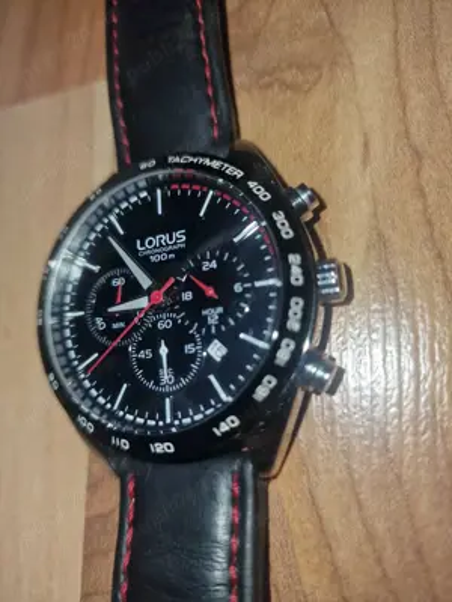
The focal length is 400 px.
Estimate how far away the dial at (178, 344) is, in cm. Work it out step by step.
Endpoints: (180, 154), (180, 462)
Actual span ≈ 4.2 cm
Apparent span = 462 − 154 = 308 px
Depth = focal length × actual span / apparent span = 400 × 4.2 / 308 = 5.5 cm
